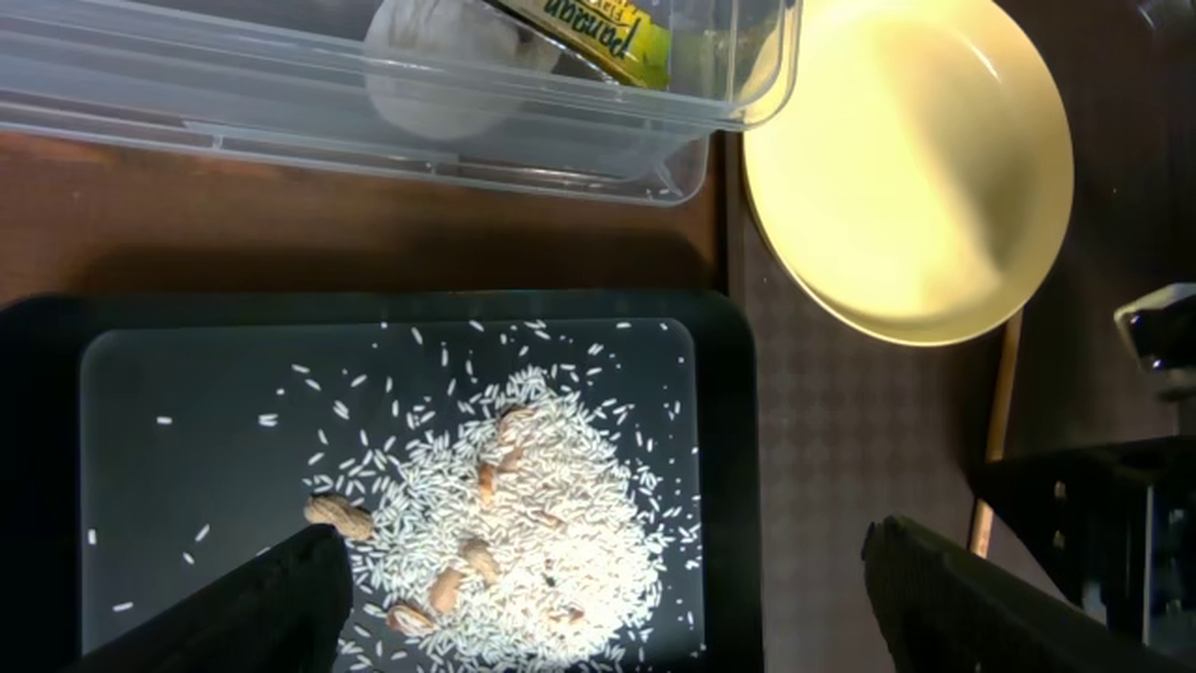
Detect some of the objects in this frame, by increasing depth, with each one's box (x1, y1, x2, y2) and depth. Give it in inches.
1. clear plastic container: [0, 0, 800, 204]; 7.5 in
2. black tray: [0, 292, 762, 671]; 8.9 in
3. white round object: [364, 0, 561, 140]; 9.3 in
4. brown peanut: [305, 495, 374, 540]; 9.7 in
5. yellow snack packet: [490, 0, 671, 90]; 10.5 in
6. yellow bowl: [744, 0, 1073, 346]; 12.3 in

